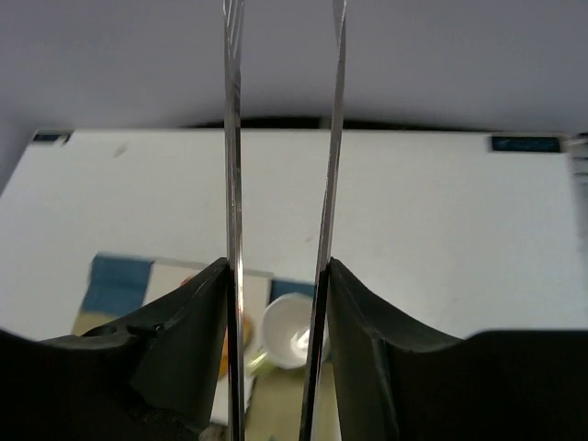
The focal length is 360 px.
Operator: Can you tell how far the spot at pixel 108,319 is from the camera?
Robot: Approx. 60.5 cm
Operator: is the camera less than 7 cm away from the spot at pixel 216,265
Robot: No
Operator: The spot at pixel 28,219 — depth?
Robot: Approx. 75.0 cm
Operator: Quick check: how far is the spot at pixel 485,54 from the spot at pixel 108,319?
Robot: Approx. 71.3 cm
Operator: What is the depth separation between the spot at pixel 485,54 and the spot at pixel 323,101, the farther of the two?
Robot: Approx. 15.3 cm
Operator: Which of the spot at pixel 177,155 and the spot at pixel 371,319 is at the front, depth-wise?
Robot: The spot at pixel 371,319
